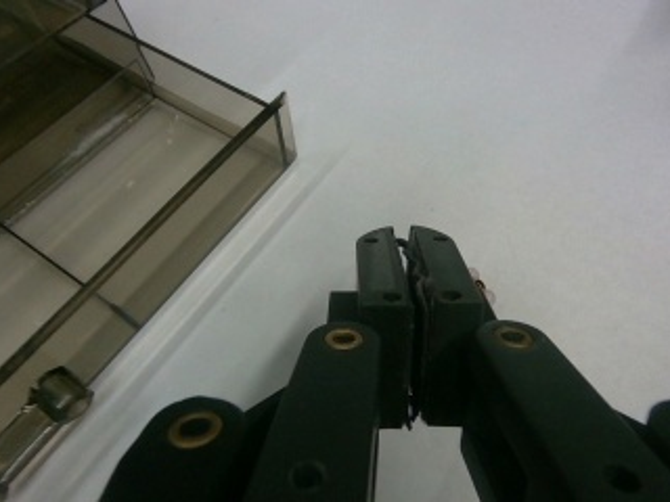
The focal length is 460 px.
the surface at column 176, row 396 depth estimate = 12.8 centimeters
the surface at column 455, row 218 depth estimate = 15.1 centimeters
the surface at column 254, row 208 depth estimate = 15.9 centimeters
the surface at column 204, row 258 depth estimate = 14.9 centimeters
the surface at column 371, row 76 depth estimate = 18.8 centimeters
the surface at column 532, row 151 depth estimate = 16.3 centimeters
